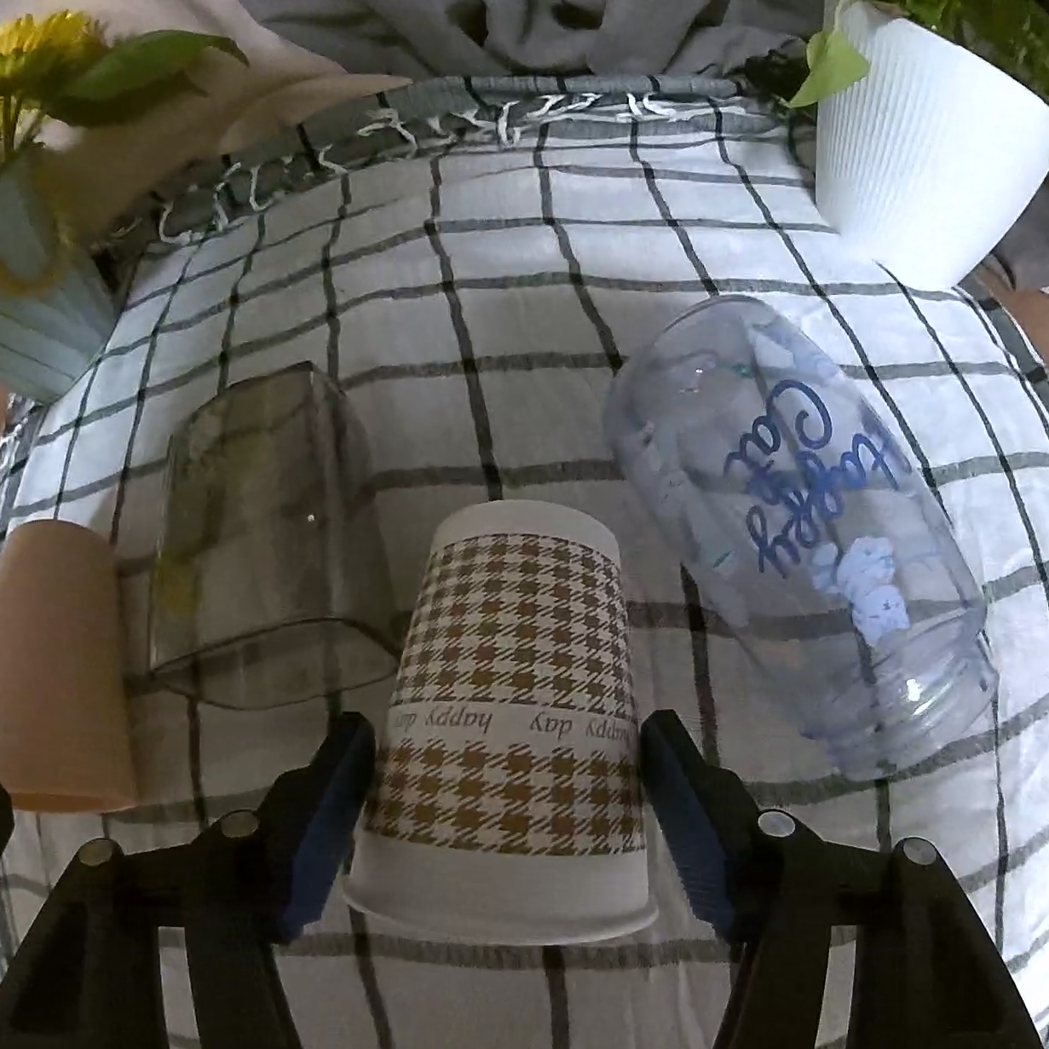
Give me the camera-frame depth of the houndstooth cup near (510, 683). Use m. about 0.098 m
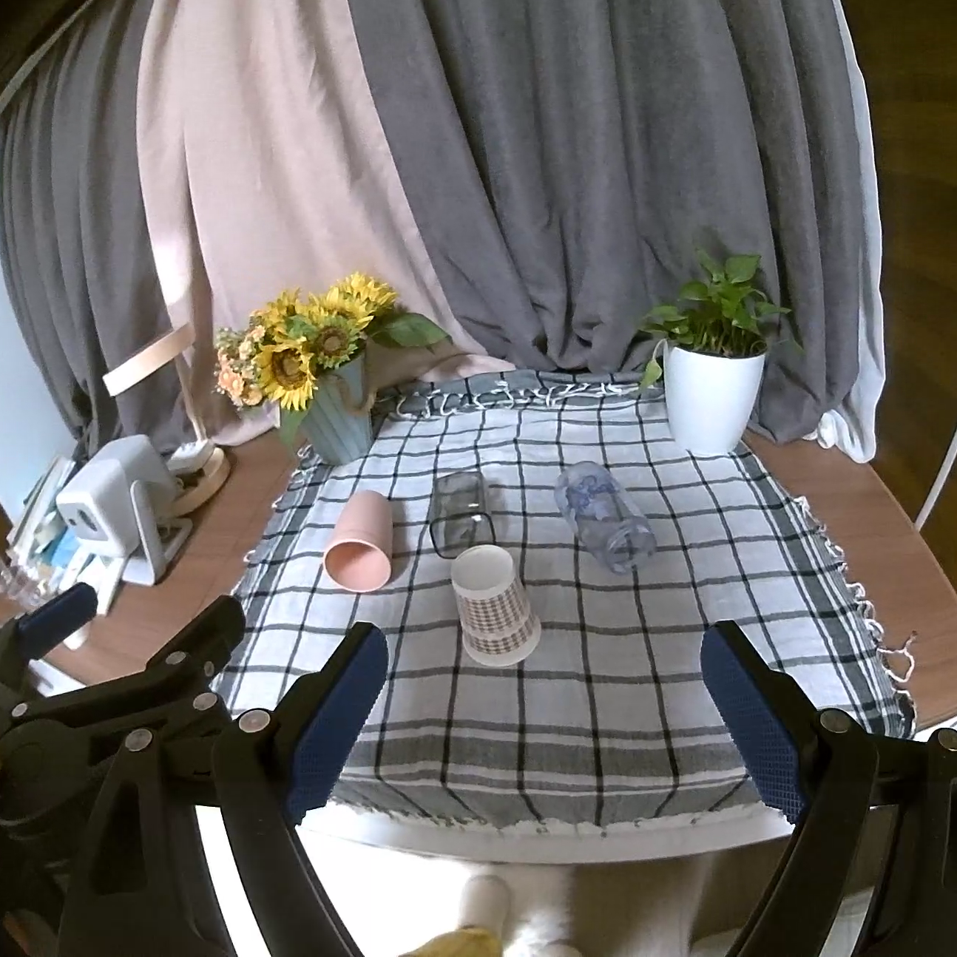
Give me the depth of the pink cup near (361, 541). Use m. about 0.423 m
